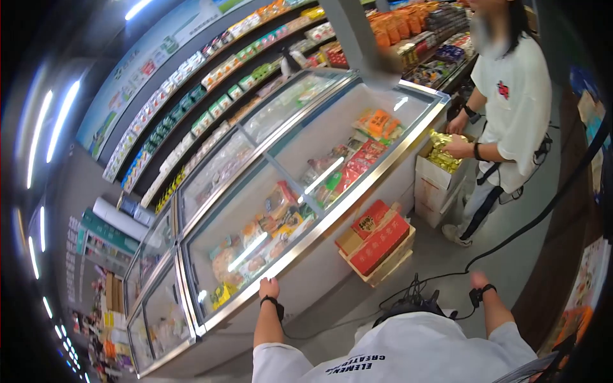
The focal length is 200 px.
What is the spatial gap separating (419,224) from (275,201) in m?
1.060

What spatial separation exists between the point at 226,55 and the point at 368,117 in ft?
8.294

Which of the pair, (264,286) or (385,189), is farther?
(385,189)

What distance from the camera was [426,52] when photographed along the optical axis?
121.2 centimetres

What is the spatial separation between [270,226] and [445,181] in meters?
1.119

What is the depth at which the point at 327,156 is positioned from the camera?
137.2cm

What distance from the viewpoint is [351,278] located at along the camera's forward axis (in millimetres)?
1271

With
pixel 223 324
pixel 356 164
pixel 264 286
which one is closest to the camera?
pixel 264 286

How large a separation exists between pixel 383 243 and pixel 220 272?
1.020 m

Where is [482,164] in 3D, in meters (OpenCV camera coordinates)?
(0.696, -0.130, 0.601)

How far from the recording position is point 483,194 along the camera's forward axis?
0.626 m

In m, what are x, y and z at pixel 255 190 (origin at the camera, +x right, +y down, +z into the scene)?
(-0.528, -0.044, 1.627)

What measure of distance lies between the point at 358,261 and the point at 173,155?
3437 mm

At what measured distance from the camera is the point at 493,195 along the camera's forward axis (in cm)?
58.1

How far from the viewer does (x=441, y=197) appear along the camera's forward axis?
37.56 inches

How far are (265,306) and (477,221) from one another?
1067 mm

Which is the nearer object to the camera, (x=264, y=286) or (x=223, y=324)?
(x=264, y=286)

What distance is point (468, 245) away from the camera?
107.4cm

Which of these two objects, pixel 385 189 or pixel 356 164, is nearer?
pixel 385 189

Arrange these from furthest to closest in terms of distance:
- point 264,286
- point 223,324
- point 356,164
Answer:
point 356,164 > point 223,324 > point 264,286

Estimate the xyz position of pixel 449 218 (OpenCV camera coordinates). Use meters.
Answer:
(0.963, 0.171, 1.193)

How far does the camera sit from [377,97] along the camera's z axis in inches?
48.59

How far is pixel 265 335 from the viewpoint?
39.8 cm
